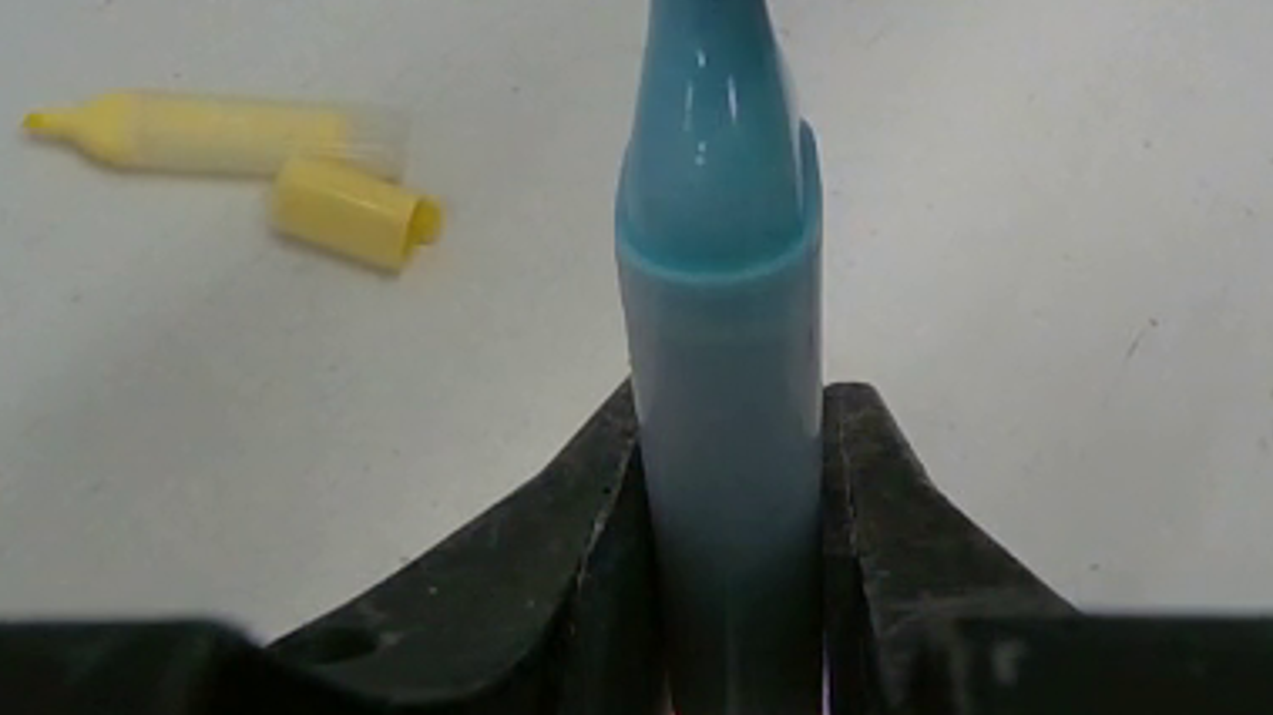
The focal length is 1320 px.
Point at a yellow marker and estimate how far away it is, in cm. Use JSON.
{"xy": [183, 132], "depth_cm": 37.4}
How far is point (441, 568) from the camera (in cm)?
9.1
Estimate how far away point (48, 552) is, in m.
0.323
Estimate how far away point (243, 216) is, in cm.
37.9
